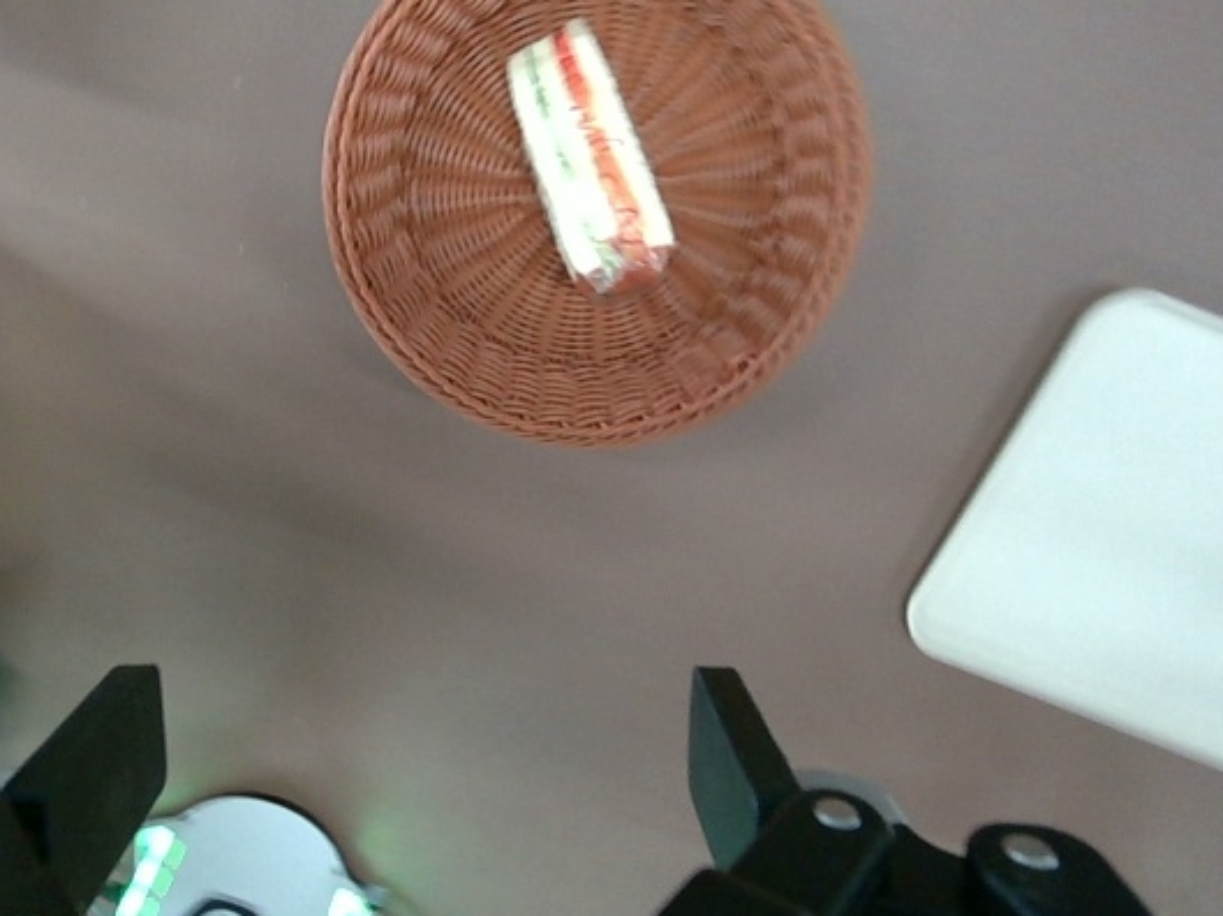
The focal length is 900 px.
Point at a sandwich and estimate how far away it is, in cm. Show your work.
Location: (588, 160)
Opposite edges: (534, 177), (637, 136)
Size in pixels = sqrt((637 - 534)**2 + (177 - 136)**2) = 111 px
Real size ~ 5.5 cm
Depth = focal length * real size / size in pixels = 900 * 5.5 / 111 = 44.6 cm
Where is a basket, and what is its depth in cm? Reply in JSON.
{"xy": [426, 287], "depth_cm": 55.2}
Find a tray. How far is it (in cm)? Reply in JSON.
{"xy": [1120, 542], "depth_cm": 58.0}
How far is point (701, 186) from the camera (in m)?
0.52
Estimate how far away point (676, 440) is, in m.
0.59
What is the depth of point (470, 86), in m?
0.52
